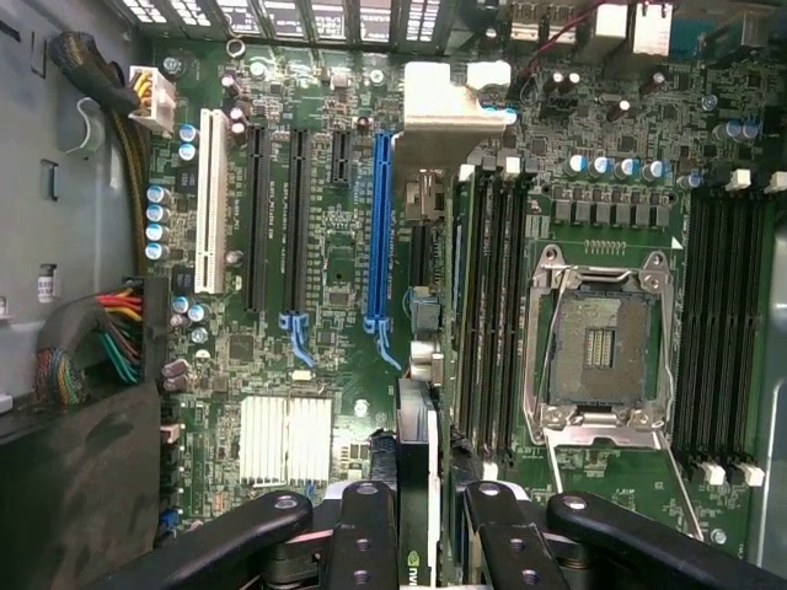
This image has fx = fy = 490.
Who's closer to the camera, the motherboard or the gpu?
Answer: The closer one is the gpu.
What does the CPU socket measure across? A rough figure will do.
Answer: Around 8 cm, I'd say.
